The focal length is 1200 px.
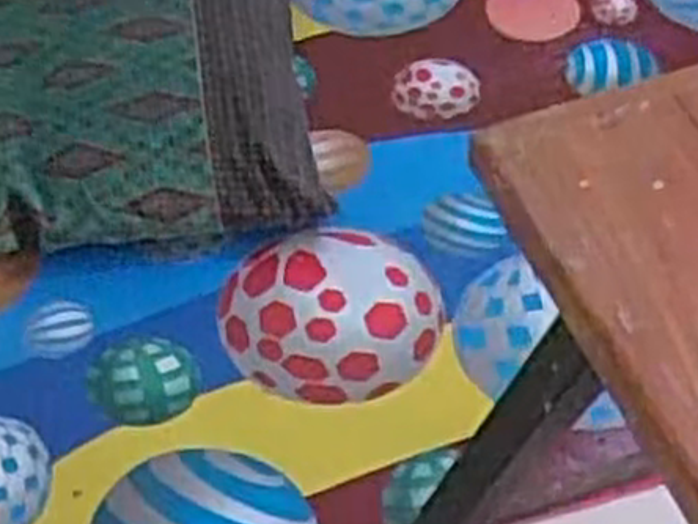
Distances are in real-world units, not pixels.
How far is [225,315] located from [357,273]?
0.142 meters

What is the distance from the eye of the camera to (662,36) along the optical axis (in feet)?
4.923

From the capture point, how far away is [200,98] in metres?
1.231

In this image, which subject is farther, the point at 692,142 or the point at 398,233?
the point at 398,233

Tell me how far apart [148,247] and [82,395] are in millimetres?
171

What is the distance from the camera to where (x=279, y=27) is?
4.710ft

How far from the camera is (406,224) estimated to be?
1260 millimetres

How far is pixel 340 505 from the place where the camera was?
1.075 m

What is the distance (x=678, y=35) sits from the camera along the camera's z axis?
149.9 centimetres

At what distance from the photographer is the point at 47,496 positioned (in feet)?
3.510

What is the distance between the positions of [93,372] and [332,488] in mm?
267

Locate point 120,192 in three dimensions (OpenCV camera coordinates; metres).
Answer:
(-0.234, -0.071, 1.207)

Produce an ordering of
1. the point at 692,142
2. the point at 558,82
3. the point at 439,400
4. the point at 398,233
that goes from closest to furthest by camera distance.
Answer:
the point at 692,142, the point at 439,400, the point at 398,233, the point at 558,82

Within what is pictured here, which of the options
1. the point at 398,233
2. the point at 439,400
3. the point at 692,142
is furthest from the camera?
the point at 398,233

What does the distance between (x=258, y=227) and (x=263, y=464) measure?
0.857 feet

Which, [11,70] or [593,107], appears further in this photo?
[11,70]

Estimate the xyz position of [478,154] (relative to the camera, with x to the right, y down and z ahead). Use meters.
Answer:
(0.064, -0.054, 0.611)

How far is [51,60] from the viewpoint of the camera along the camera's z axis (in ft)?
4.062

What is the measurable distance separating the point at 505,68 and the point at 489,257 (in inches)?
12.06

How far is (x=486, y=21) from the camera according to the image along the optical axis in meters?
1.459

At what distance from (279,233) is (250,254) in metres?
0.036

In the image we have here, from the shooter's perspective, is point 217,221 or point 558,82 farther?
point 558,82

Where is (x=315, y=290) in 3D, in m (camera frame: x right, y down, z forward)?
(-0.035, 0.029, 1.226)
